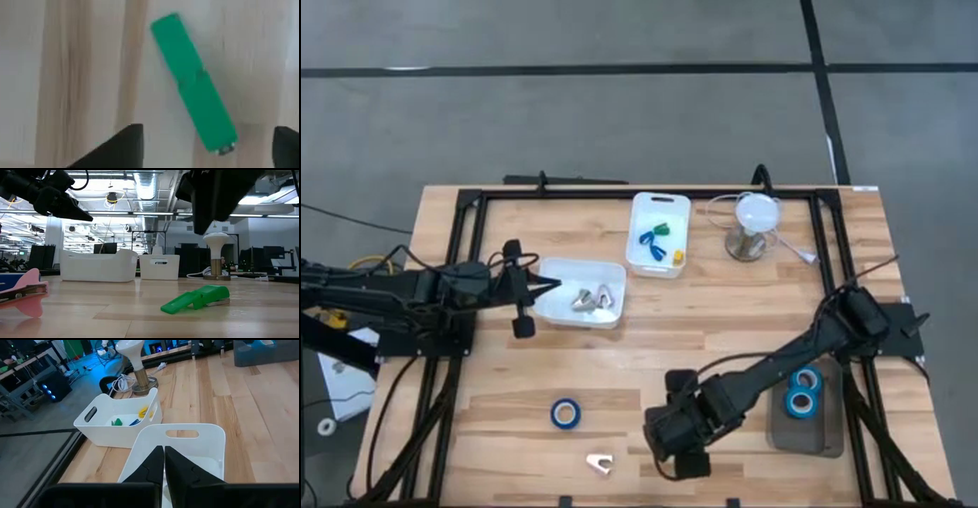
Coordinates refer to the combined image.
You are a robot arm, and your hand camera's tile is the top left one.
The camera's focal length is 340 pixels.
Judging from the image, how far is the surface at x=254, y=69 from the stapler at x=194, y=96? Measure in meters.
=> 0.037 meters
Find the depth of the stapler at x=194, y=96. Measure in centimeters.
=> 17.1 centimeters
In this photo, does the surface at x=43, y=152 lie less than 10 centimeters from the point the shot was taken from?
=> no
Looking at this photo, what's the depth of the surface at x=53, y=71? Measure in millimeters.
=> 192 millimeters
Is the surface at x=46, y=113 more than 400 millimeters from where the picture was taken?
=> no
